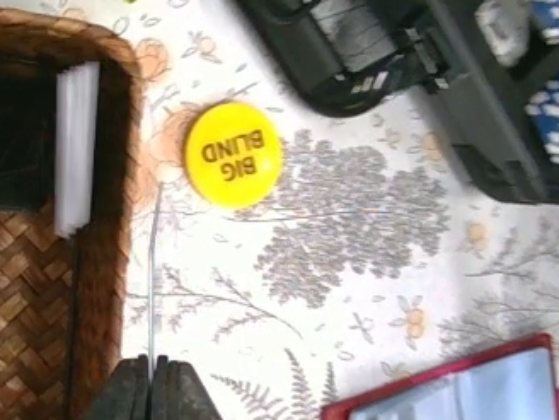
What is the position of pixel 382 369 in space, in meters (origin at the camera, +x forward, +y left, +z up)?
(0.410, -0.056, -0.088)

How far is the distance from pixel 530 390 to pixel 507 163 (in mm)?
145

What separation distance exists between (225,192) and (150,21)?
0.281ft

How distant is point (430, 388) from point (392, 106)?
155mm

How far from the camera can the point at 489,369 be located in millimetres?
436

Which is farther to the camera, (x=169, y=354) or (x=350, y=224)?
(x=350, y=224)

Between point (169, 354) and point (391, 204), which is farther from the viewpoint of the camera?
point (391, 204)

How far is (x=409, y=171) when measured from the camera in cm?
41.3

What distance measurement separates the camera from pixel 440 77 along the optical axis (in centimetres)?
35.9

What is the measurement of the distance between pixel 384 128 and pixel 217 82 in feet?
0.32

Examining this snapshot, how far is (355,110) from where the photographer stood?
369 mm

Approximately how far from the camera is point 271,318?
376mm

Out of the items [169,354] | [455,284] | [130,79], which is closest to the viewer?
[130,79]

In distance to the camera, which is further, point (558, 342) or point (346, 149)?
point (558, 342)

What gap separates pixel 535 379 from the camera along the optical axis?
0.45 meters

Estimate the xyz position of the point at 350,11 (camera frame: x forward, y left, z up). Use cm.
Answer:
(37.7, -3.2, 9.5)

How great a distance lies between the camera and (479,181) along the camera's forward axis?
41.4 cm

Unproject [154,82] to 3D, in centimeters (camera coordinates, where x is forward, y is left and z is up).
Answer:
(34.2, 5.9, 5.8)

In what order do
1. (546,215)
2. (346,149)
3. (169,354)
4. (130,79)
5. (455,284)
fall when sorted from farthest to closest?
(546,215) → (455,284) → (346,149) → (169,354) → (130,79)

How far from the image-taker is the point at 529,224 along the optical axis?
45.6 cm

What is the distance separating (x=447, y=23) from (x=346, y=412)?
0.20 meters

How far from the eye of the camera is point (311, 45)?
355mm

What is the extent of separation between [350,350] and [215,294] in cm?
8.6
